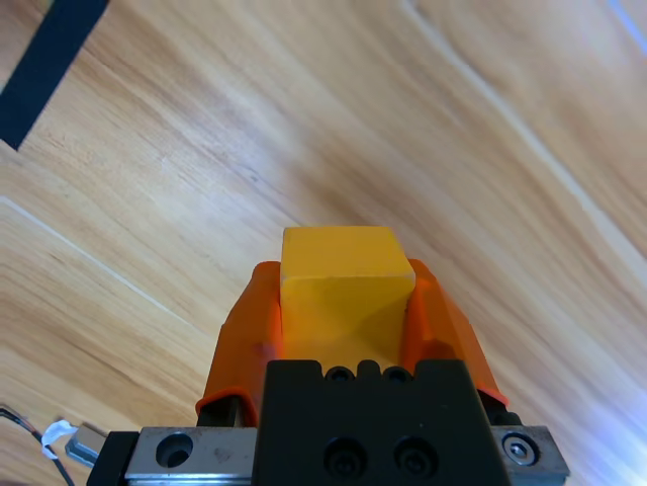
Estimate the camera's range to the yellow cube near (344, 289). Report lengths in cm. approx. 12.1 centimetres
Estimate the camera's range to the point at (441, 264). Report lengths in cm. approx. 24.2 centimetres
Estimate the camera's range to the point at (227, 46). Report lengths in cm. approx. 19.7 centimetres
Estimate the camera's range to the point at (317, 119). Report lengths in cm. approx. 21.1 centimetres
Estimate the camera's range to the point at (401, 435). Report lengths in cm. approx. 6.7 centimetres
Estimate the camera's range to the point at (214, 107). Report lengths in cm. approx. 20.7 centimetres
